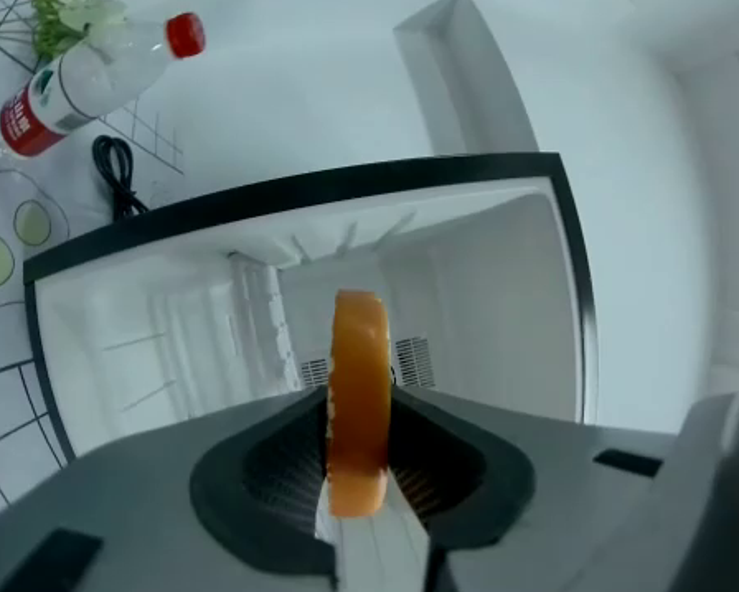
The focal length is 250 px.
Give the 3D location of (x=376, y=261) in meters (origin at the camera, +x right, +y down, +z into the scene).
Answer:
(0.010, -0.047, 0.336)

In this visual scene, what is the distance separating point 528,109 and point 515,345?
0.455 m

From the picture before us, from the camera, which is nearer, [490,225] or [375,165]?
[375,165]

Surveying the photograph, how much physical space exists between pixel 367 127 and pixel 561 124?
415mm

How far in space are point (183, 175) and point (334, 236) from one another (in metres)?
0.466

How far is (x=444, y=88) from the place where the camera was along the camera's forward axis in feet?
1.556

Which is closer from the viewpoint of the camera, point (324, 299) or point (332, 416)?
point (332, 416)

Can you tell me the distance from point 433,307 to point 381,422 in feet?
0.922

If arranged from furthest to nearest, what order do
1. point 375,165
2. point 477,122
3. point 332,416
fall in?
point 477,122 → point 375,165 → point 332,416

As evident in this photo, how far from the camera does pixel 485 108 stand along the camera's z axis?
453mm

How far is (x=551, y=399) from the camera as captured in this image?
18.8cm

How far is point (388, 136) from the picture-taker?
18.41 inches

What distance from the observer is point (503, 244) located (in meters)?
0.204

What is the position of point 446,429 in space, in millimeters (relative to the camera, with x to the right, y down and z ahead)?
(23, 39, 68)

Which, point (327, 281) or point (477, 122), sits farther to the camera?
point (477, 122)

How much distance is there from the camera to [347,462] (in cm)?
8.8

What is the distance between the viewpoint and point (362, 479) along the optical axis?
0.090 m

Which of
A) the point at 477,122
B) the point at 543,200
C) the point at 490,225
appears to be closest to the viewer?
the point at 543,200

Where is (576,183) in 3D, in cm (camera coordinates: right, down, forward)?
(42.1, -21.2, 39.3)

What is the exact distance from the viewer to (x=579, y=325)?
160mm

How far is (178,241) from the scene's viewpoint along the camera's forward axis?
115mm

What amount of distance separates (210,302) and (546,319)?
14.60 inches

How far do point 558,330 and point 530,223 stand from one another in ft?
0.285
